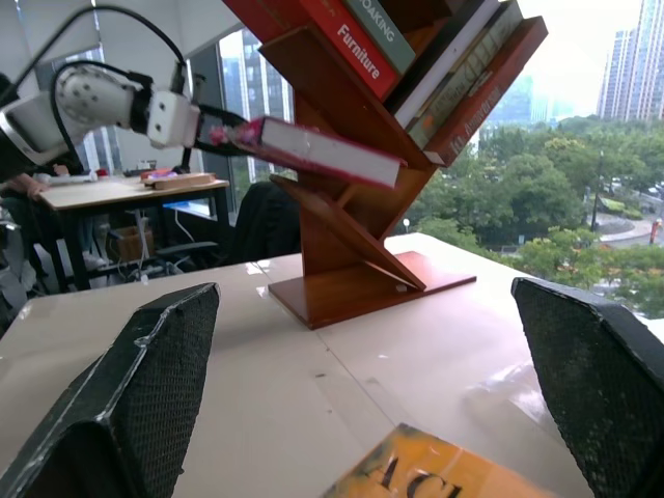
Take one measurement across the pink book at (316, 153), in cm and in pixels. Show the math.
Physical span: about 18.3 cm
Endpoints: (236, 127), (396, 179)
Span in the image = sqrt((396 - 236)^2 + (179 - 127)^2) = 168 px
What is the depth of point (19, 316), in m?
0.59
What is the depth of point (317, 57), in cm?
44.8
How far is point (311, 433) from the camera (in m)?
0.33
